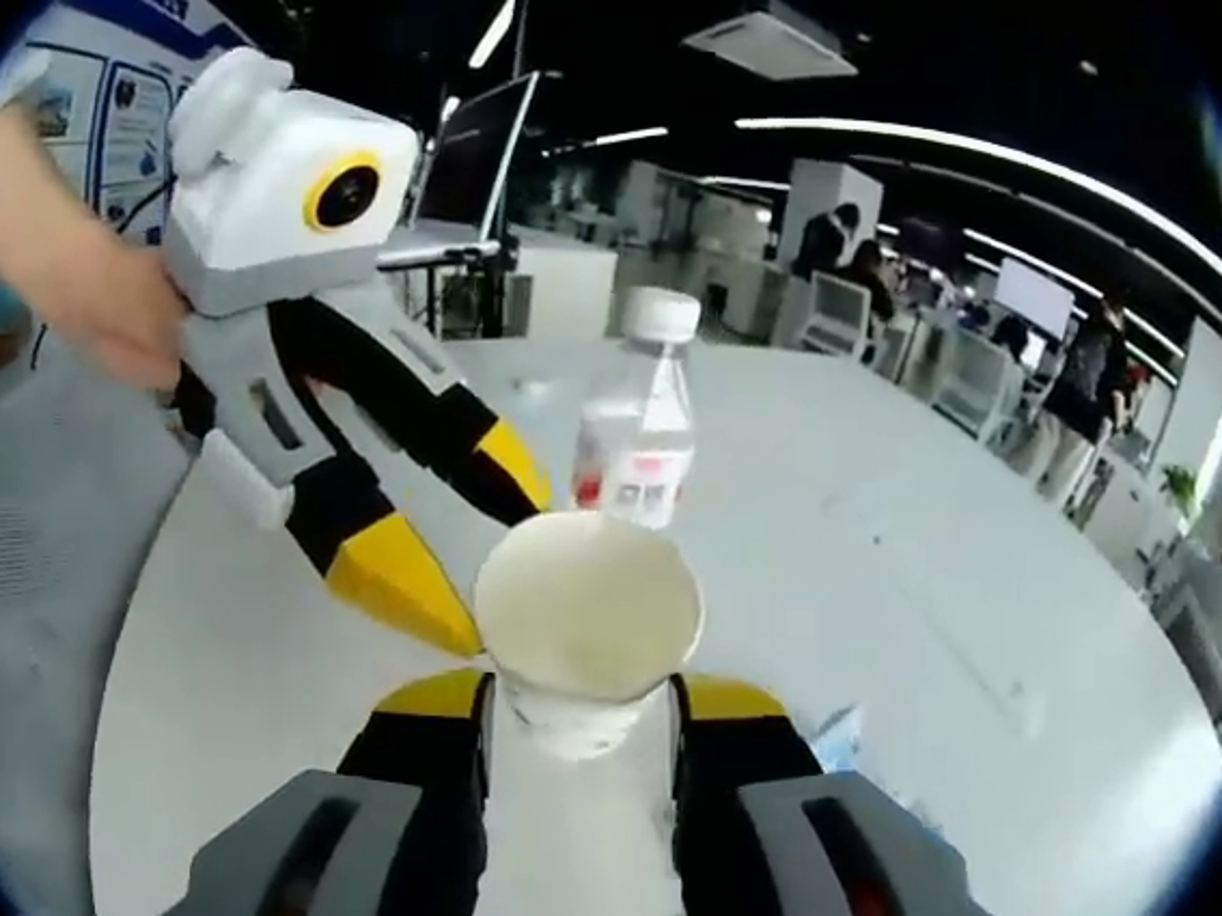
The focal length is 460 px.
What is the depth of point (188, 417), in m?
0.10
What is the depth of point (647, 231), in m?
4.41
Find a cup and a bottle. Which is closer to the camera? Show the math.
Cup: at (589, 600), depth ~ 13.0 cm
Bottle: at (636, 442), depth ~ 20.2 cm
Compare the depths: 13.0 < 20.2
Closer to the camera: cup
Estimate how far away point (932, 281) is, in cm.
231.7
